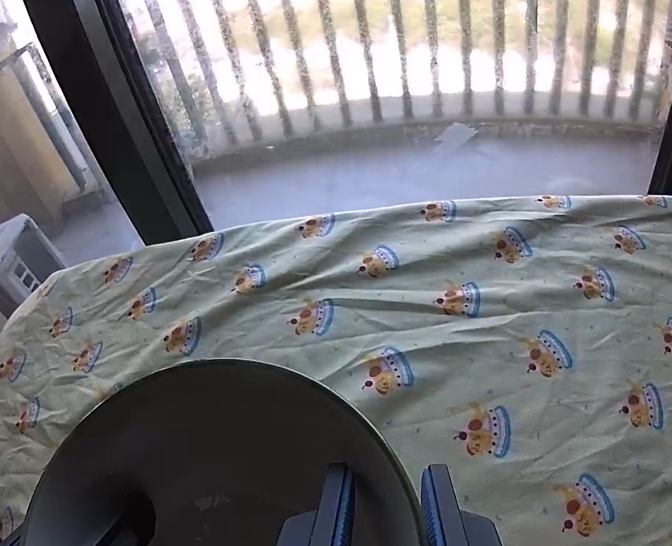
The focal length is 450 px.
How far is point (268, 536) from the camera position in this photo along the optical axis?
4.83 inches

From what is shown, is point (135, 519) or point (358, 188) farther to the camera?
point (358, 188)

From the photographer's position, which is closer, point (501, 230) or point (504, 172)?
point (501, 230)

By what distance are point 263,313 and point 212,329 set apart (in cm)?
4.7

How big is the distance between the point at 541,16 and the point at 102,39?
524 mm

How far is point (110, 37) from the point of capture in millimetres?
470

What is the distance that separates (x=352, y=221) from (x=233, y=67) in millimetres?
292

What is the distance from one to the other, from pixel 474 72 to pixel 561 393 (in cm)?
42.7

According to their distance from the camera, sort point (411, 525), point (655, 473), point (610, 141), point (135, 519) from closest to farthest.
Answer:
point (411, 525) → point (135, 519) → point (655, 473) → point (610, 141)

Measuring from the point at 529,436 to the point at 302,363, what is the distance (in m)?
0.171

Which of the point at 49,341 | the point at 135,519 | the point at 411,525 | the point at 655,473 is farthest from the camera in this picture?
the point at 49,341

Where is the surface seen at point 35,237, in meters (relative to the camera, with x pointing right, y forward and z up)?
(-1.078, 1.376, 0.183)

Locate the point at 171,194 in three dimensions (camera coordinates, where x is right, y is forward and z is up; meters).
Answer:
(-0.236, 0.621, 0.120)

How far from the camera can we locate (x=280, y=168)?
652mm

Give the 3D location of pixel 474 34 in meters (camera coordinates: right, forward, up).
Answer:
(0.158, 0.491, 0.305)

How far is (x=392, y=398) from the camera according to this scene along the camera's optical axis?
11.63 inches

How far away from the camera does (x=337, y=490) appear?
0.097 m

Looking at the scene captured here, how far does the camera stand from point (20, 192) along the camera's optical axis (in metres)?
2.009

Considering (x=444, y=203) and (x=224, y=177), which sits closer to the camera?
(x=444, y=203)

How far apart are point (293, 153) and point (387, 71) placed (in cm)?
17.6

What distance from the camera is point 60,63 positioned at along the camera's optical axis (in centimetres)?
44.3

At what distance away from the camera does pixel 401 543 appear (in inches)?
3.52

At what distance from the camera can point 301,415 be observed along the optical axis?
0.116m
